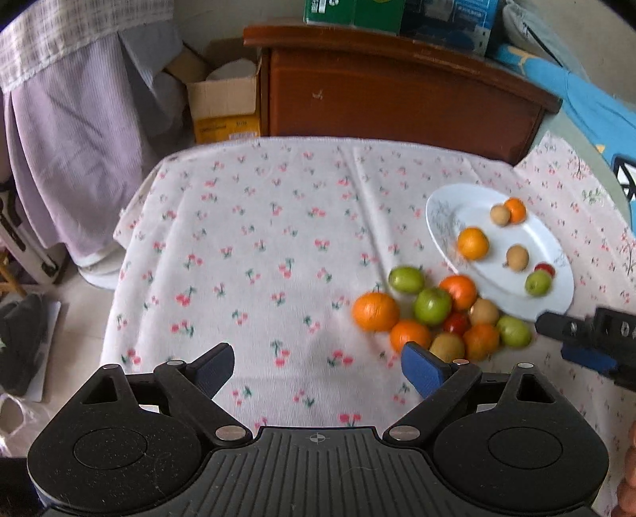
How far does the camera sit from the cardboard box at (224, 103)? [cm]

44.0 cm

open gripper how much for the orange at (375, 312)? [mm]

36 mm

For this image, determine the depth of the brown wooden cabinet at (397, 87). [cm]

33.3 cm

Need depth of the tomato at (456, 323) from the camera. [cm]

21.2 cm

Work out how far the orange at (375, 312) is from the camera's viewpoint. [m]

0.204 m

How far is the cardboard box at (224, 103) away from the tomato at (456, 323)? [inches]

19.3 in

